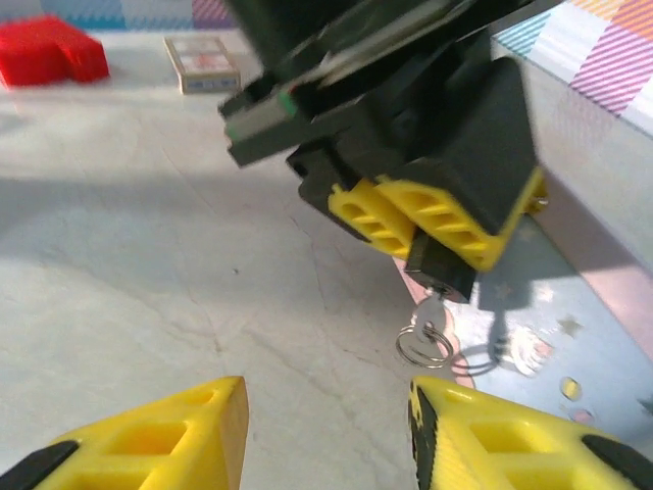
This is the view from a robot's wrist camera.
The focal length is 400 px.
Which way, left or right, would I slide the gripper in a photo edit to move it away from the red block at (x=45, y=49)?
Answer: right
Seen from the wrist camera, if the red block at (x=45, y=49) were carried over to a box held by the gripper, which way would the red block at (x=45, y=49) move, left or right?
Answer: right
